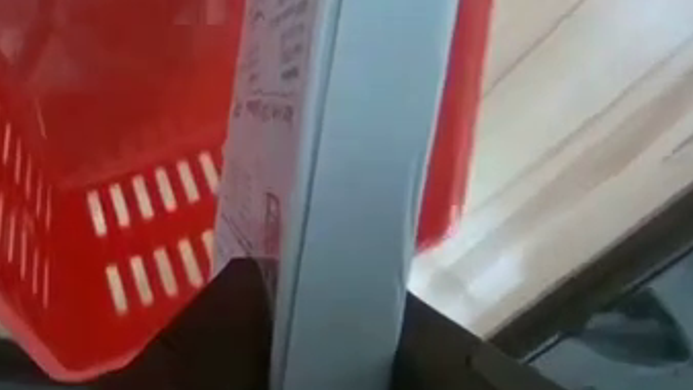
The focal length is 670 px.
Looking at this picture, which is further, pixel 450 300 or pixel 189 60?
pixel 450 300

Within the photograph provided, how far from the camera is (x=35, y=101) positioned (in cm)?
15.7

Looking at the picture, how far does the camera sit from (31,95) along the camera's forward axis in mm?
155

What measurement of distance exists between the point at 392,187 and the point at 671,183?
309 millimetres

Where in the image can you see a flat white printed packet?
(316,103)

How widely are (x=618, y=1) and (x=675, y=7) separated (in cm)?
2.9

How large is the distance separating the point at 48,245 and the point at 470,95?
11.0 centimetres

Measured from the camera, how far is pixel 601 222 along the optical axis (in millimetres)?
344

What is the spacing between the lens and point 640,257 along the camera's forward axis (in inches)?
14.60

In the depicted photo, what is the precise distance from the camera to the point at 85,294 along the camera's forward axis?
166mm

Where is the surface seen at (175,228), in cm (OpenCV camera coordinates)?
(-4.7, 0.9, 17.9)

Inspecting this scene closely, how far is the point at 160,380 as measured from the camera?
64 millimetres

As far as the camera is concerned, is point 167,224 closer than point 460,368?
No

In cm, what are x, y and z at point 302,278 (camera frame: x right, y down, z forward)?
(-0.5, 0.9, 7.0)

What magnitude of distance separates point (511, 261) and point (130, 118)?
21.5cm

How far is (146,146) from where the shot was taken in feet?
0.60

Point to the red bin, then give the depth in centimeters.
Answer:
(48, 64), 15.2 centimeters

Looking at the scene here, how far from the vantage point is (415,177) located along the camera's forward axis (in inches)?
2.79

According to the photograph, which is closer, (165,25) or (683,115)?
(165,25)
